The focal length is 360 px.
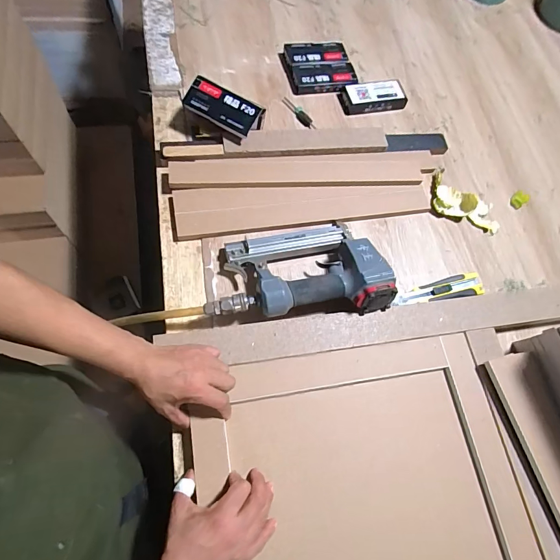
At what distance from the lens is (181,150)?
0.610 metres

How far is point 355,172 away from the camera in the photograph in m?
0.608

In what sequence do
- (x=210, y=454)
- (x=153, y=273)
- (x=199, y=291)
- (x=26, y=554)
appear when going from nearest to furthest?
(x=26, y=554) < (x=210, y=454) < (x=199, y=291) < (x=153, y=273)

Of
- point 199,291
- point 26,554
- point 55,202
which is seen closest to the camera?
point 26,554

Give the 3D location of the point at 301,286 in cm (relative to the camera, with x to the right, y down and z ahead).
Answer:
(2.9, 1.0, 49.7)

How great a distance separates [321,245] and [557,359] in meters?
0.355

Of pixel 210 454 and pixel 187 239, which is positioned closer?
pixel 210 454

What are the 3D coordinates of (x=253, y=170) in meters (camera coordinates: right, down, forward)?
(-0.043, -0.174, 0.591)

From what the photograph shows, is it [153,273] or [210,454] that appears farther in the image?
[153,273]

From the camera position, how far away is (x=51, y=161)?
4.716 ft

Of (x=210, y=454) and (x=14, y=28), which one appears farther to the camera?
(x=14, y=28)

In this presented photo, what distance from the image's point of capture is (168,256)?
563mm

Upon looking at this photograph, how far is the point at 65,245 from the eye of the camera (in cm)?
119.3

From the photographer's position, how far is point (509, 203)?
0.638 metres

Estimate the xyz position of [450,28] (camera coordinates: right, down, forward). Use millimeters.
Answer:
(340, -501, 756)

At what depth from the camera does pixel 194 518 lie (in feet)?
1.243

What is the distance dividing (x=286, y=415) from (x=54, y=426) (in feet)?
0.871

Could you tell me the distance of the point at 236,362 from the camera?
1.556ft

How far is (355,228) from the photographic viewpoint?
1.950ft

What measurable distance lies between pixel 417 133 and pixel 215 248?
42.2 centimetres

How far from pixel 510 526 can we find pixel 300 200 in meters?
0.559

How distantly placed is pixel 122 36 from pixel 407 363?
1.865 m

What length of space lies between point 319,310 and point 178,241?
24.5 cm
